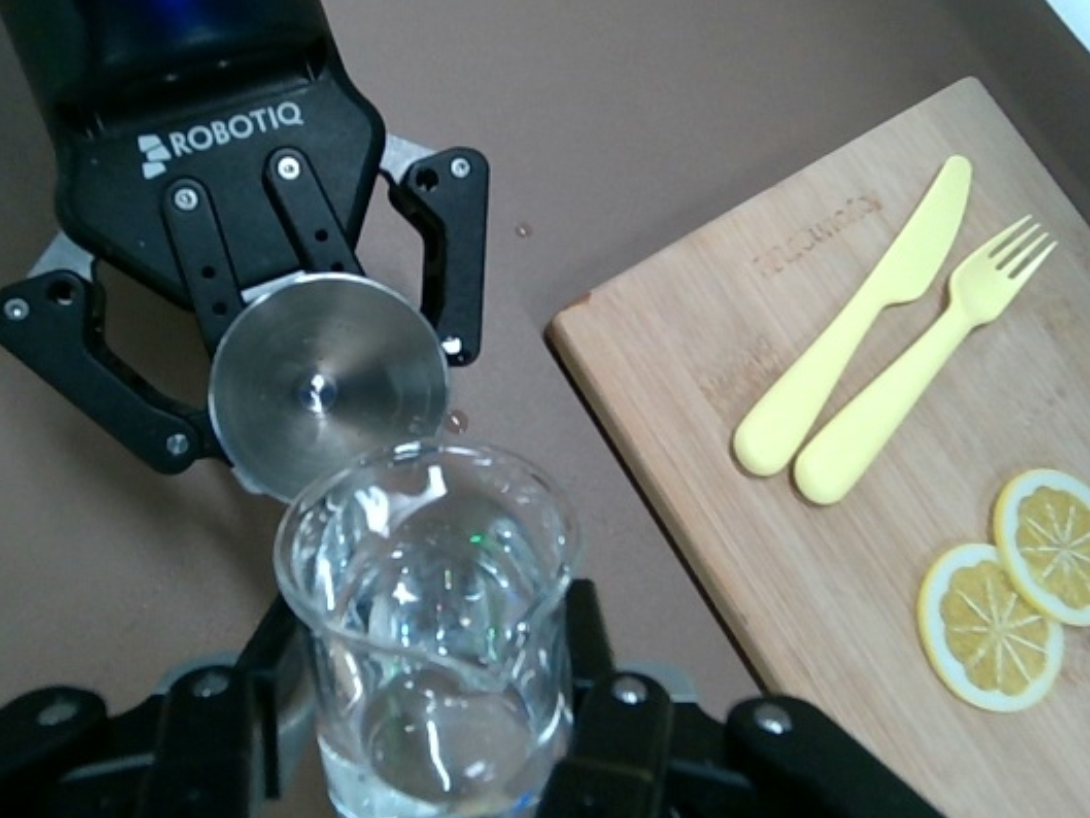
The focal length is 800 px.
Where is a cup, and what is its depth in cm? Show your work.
Pixel: (425, 559)
Edge pixels: (310, 631), (563, 631)
Span in pixels = 563 - 310 = 253 px
Physical span ≈ 4.4 cm
Distance from the camera = focal length * physical span / span in pixels = 800 * 4.4 / 253 = 13.9 cm
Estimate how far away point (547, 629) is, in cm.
13.8
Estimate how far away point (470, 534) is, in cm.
15.0
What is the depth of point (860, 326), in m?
0.312
